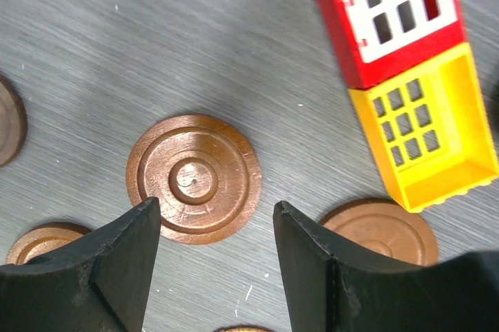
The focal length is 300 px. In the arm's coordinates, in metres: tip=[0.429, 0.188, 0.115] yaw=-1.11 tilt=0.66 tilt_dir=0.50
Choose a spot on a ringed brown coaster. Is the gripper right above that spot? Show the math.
Ringed brown coaster: pixel (192, 167)
Spot straight below the gripper: (222, 167)
Gap right in the picture ≈ -0.024 m
Gap up in the picture ≈ -0.001 m
Picture right, in the arm's axes = (cos(yaw), sin(yaw)) = (cos(-1.11), sin(-1.11)) = (0.445, -0.896)
Picture up, in the arm's axes = (-sin(yaw), cos(yaw)) = (0.896, 0.445)
Move = gap right · picture right + gap up · picture up = -0.024 · (0.445, -0.896) + (-0.001) · (0.896, 0.445) = (-0.012, 0.021) m
New position = tip + move = (0.429, 0.188) + (-0.012, 0.021) = (0.417, 0.209) m
Length of the move = √((-0.012)² + 0.021²) = 0.024 m
Lined up (within 0.02 m)? 0.024 ≥ 0.02, so no
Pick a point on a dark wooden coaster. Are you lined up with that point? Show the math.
Dark wooden coaster: pixel (371, 221)
Spot straight below the gripper: (222, 167)
Gap right in the picture ≈ 0.123 m
Gap up in the picture ≈ -0.045 m
Picture right, in the arm's axes = (cos(yaw), sin(yaw)) = (cos(-1.11), sin(-1.11)) = (0.445, -0.896)
Picture up, in the arm's axes = (-sin(yaw), cos(yaw)) = (0.896, 0.445)
Move = gap right · picture right + gap up · picture up = 0.123 · (0.445, -0.896) + (-0.045) · (0.896, 0.445) = (0.014, -0.130) m
New position = tip + move = (0.429, 0.188) + (0.014, -0.130) = (0.443, 0.058) m
Length of the move = √(0.014² + (-0.130)²) = 0.131 m
Lined up (within 0.02 m)? 0.131 ≥ 0.02, so no
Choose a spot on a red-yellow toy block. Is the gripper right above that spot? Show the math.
Red-yellow toy block: pixel (423, 117)
Spot straight below the gripper: (222, 167)
Gap right in the picture ≈ 0.153 m
Gap up in the picture ≈ 0.039 m
Picture right, in the arm's axes = (cos(yaw), sin(yaw)) = (cos(-1.11), sin(-1.11)) = (0.445, -0.896)
Picture up, in the arm's axes = (-sin(yaw), cos(yaw)) = (0.896, 0.445)
Move = gap right · picture right + gap up · picture up = 0.153 · (0.445, -0.896) + 0.039 · (0.896, 0.445) = (0.103, -0.120) m
New position = tip + move = (0.429, 0.188) + (0.103, -0.120) = (0.532, 0.068) m
Length of the move = √(0.103² + (-0.120)²) = 0.158 m
Lined up (within 0.02 m)? 0.158 ≥ 0.02, so no
